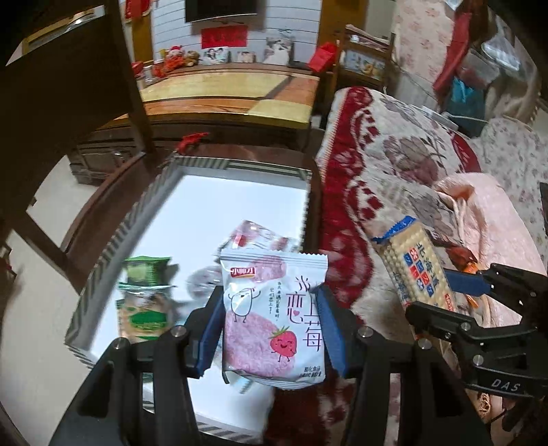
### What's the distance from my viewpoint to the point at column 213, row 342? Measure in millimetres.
82 mm or so.

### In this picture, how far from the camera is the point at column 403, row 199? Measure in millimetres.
Close to 343 mm.

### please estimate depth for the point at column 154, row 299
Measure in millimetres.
Roughly 160 mm.

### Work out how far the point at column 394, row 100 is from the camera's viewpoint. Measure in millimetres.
The camera is 482 mm from the point at column 394, row 100.

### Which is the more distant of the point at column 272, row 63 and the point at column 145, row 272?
The point at column 272, row 63.

